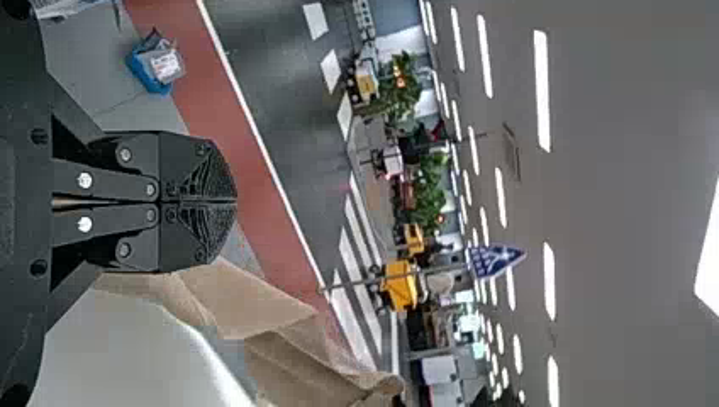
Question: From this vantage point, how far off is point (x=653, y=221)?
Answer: 2.625m

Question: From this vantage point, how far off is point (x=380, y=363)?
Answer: 5.692m

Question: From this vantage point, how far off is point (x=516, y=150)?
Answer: 5.295m

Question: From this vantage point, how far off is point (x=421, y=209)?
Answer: 10.034m

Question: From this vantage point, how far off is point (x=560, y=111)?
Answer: 3.629m

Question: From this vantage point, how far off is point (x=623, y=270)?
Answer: 3.194m

